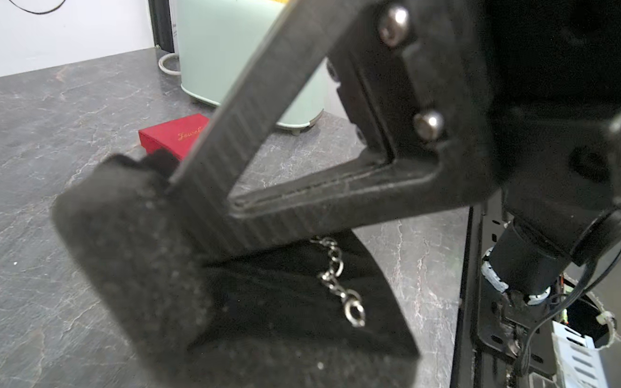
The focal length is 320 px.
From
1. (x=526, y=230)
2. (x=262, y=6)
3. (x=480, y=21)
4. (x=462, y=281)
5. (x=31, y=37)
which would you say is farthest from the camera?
(x=31, y=37)

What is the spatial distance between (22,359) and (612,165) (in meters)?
0.32

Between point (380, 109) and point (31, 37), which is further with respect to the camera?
point (31, 37)

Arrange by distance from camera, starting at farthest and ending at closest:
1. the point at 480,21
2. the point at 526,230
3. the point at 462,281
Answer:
the point at 462,281
the point at 526,230
the point at 480,21

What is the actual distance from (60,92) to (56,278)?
0.36m

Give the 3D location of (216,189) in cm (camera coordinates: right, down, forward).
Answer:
(-1.9, -0.1, 6.9)

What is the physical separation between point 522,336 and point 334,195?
0.948 feet

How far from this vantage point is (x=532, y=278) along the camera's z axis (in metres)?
0.28

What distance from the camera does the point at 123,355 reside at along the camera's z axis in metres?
0.23

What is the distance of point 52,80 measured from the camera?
21.51 inches

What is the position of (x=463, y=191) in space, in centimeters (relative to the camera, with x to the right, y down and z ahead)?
(3.8, 0.0, 7.5)

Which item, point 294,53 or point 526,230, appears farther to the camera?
point 526,230

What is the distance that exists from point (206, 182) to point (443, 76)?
0.05 metres

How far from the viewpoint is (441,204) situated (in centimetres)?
7.6

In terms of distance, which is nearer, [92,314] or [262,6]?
[92,314]

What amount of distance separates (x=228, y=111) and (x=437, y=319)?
0.29 meters

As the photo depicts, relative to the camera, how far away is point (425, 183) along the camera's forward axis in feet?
0.24

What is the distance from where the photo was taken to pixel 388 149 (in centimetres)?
8.6

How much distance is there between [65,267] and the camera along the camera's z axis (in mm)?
284

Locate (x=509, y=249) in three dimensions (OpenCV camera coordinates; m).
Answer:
(0.199, 0.052, 0.295)

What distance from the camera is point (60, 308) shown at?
0.25m

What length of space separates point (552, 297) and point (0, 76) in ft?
2.71

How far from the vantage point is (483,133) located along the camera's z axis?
0.232ft
